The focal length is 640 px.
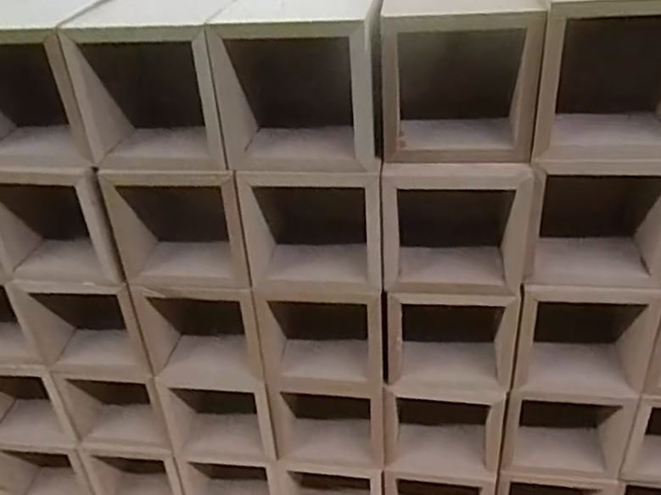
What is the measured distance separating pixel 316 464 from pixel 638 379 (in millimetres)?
174

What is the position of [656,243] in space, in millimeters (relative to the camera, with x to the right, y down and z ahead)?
(139, -2, 273)

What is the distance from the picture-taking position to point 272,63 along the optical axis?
0.960 ft

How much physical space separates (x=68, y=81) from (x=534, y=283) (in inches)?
8.57

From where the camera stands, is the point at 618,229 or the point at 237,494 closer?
the point at 618,229

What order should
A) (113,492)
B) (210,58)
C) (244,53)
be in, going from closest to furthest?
(210,58) → (244,53) → (113,492)

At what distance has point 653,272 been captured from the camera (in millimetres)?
280

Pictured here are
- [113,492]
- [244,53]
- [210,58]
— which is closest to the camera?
[210,58]

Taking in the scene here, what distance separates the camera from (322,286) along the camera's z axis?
0.29 m

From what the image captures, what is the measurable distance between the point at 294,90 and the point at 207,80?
5.6 cm

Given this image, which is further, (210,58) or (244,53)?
(244,53)

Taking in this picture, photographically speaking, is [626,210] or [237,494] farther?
[237,494]

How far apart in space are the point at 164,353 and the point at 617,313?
23.8 cm

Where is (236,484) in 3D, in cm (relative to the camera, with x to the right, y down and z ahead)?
(-6.1, 15.5, 41.8)

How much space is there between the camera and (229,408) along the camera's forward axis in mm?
397

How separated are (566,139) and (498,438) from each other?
0.16 meters

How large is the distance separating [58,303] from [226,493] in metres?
0.16

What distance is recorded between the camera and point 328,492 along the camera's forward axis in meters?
0.41

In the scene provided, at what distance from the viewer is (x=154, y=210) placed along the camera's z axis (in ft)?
1.06

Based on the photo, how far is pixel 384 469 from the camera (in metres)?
0.36

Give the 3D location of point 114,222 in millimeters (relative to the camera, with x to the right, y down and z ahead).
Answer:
(-99, -11, 294)

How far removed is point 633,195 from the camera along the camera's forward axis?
1.000ft

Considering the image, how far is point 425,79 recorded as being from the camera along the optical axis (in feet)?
1.02
